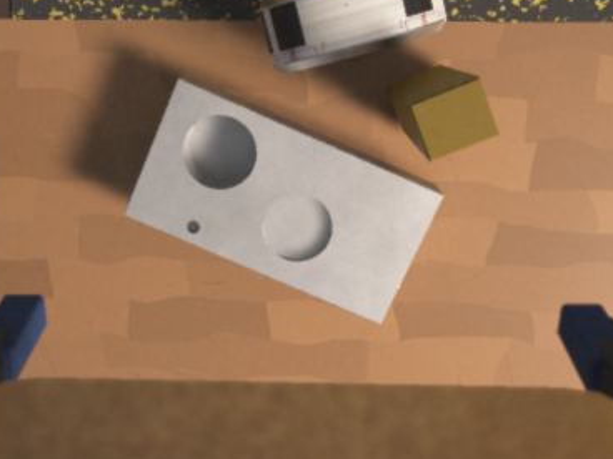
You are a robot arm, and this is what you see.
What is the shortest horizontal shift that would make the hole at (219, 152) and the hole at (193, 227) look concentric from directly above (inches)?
1.6 inches
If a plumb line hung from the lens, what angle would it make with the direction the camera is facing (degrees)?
12°
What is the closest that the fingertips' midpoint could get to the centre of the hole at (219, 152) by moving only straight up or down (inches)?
1.8 inches
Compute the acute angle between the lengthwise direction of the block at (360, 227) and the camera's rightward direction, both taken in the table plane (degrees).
24°
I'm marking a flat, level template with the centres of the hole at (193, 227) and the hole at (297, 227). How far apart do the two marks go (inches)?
2.1 inches
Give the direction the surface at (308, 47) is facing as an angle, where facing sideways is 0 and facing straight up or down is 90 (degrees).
57°
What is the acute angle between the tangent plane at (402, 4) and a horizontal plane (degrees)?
30°
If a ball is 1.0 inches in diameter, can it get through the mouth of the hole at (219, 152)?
yes
